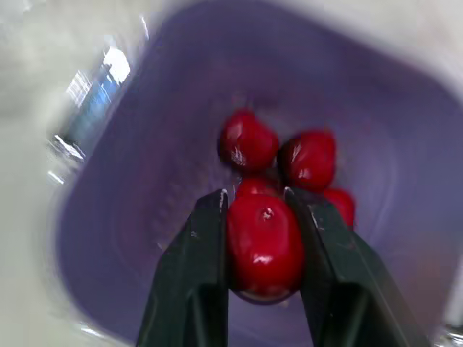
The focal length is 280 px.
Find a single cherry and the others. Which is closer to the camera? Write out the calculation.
Single cherry: at (264, 245), depth ≈ 7.1 cm
Others: at (246, 141), depth ≈ 13.9 cm
Depths: 7.1 < 13.9
Answer: single cherry
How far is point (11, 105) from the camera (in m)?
0.174
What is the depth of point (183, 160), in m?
0.152
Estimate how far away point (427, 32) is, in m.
0.201
